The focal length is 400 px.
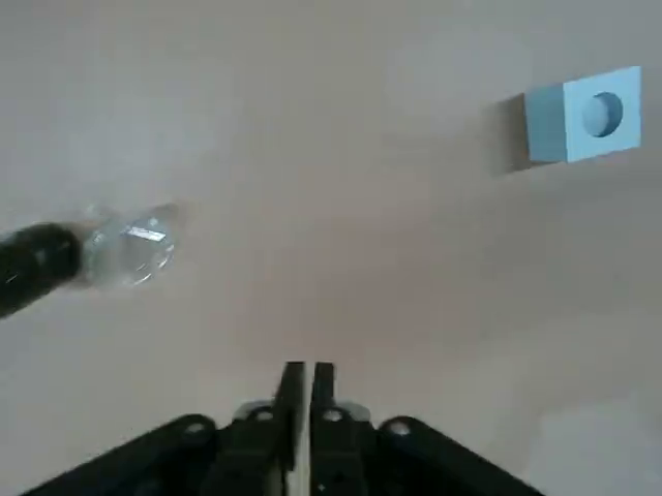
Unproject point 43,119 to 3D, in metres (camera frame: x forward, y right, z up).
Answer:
(0.486, -0.353, 0.165)

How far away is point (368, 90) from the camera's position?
19.63 inches

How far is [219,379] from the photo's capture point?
59.6cm

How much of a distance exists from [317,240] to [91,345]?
358 millimetres

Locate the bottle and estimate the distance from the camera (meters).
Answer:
(36, 267), 0.473 meters

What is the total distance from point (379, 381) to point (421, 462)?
1.789 feet

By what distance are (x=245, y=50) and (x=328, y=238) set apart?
0.254 metres

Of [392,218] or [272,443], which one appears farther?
[392,218]

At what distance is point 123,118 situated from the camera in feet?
1.610

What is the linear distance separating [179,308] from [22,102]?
31.5cm

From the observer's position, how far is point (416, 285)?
0.573 meters

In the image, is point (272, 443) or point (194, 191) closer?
point (272, 443)

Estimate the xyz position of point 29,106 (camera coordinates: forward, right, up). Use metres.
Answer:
(0.482, -0.367, 0.178)

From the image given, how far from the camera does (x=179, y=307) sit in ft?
1.842

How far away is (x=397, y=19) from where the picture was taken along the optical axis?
1.570ft

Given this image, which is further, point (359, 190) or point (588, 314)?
point (588, 314)

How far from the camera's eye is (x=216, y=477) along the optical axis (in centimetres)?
7.7

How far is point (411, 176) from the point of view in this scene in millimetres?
531
